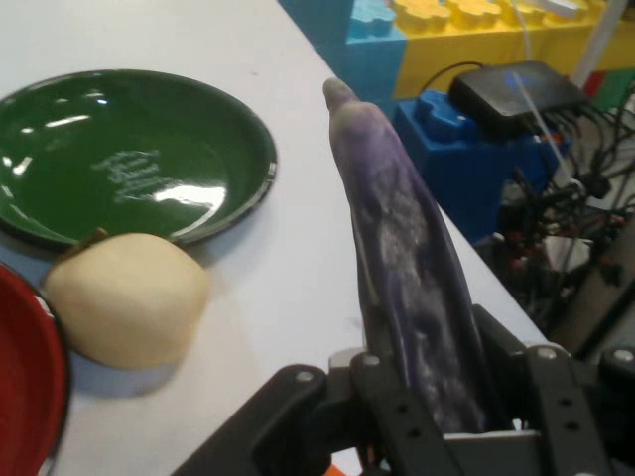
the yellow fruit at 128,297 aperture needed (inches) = 3.5
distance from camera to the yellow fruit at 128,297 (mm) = 316
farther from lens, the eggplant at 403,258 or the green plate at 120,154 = green plate
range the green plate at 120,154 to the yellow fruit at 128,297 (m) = 0.208
